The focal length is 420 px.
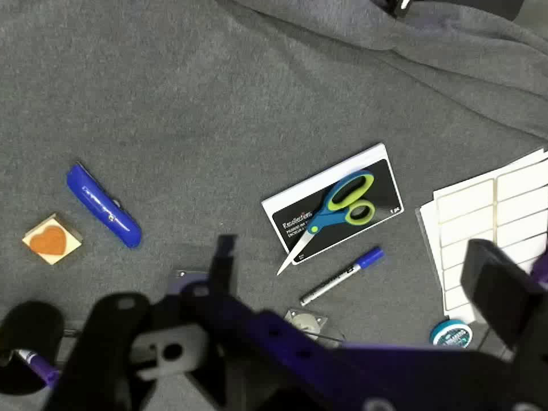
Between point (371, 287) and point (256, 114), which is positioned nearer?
point (256, 114)

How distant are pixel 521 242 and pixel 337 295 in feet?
1.154

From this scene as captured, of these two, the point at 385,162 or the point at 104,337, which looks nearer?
the point at 104,337

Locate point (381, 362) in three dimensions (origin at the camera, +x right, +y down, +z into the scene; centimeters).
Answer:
(2.4, 3.4, 9.2)

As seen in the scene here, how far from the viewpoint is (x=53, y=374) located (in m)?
0.524

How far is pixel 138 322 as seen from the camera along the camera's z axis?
0.100 metres

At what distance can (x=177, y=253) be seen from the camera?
630mm

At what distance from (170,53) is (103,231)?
262 millimetres

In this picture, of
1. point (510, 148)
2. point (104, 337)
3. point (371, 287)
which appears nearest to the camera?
point (104, 337)

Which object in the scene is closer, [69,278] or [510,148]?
[69,278]

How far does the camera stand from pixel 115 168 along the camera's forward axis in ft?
1.823

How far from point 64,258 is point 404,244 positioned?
530 millimetres

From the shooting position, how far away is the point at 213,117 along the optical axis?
1.805 feet

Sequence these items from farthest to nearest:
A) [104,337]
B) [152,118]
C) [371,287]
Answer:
[371,287], [152,118], [104,337]

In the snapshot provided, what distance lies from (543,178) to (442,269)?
8.90 inches

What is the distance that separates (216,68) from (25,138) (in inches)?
9.79

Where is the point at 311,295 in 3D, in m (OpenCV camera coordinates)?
(0.064, 0.151, 0.702)

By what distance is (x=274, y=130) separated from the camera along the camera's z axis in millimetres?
574

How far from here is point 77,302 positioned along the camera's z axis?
633mm

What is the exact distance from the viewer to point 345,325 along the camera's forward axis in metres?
0.764

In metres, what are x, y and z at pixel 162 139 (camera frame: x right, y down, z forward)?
(-0.146, -0.087, 0.551)

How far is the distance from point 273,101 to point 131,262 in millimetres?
313

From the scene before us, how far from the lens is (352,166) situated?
606mm
